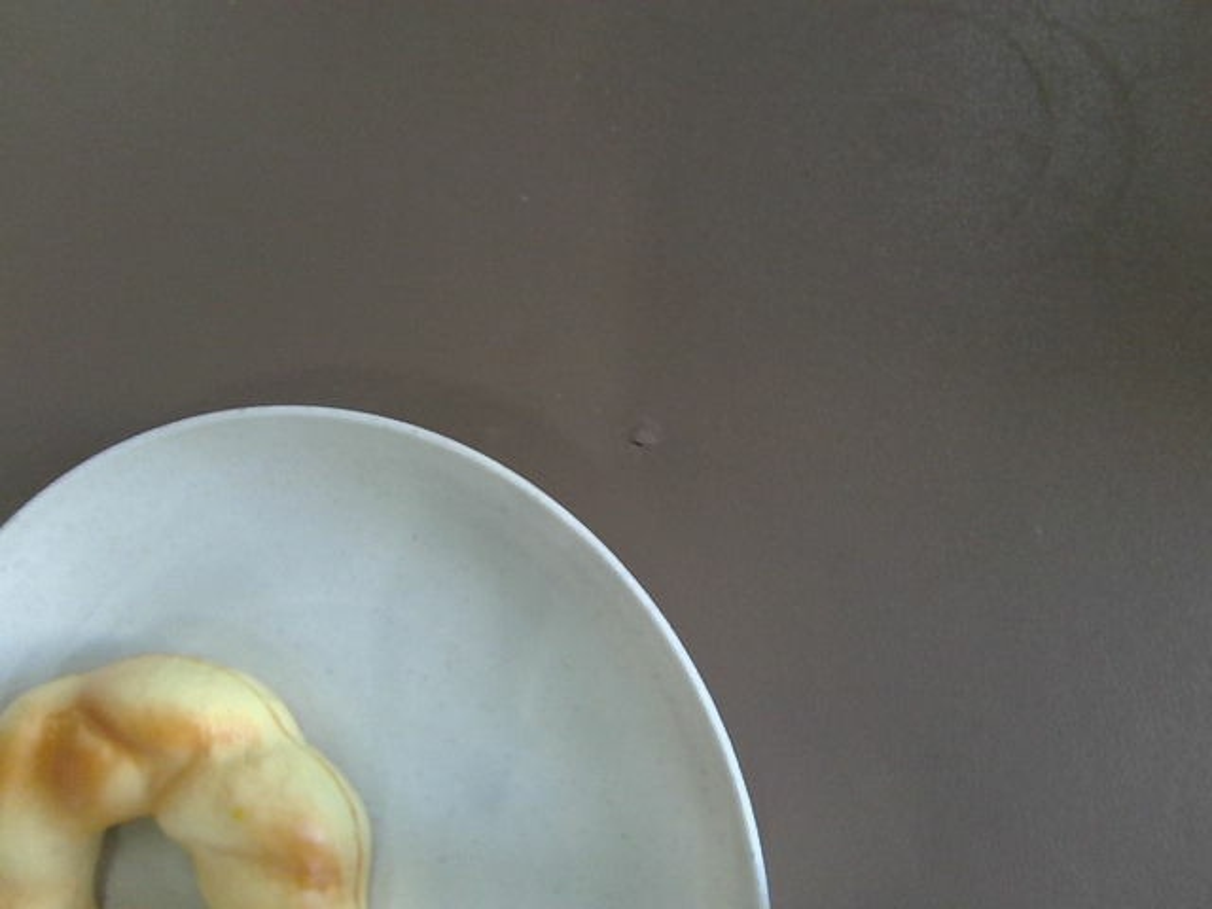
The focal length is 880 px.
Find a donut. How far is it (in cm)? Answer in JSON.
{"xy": [182, 743], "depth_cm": 17.3}
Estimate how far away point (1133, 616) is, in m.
0.166
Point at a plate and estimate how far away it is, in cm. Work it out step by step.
Position in the image: (512, 705)
Endpoints: (64, 477), (761, 867)
Apparent size = sqrt((761 - 64)**2 + (867 - 477)**2) = 799 px
Actual size ~ 16.8 cm
Depth = focal length * actual size / apparent size = 880 * 16.8 / 799 = 18.5 cm
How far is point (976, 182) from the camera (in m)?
0.180
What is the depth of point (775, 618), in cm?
18.1
